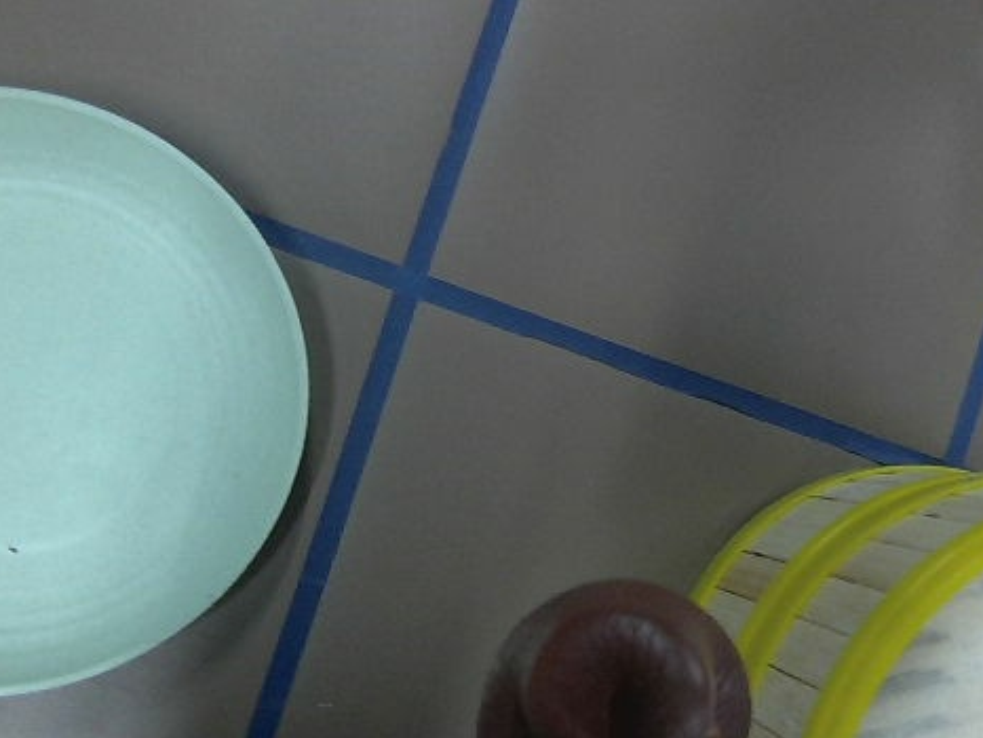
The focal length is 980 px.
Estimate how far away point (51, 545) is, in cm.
33.8
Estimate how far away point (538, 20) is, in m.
0.384
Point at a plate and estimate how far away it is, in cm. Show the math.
Pixel: (83, 351)
Edges: (82, 104), (82, 677)
Span in pixels = 677 - 104 = 573 px
Physical span ≈ 19.1 cm
Distance from the camera = focal length * physical span / span in pixels = 980 * 19.1 / 573 = 32.7 cm
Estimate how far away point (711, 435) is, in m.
0.396
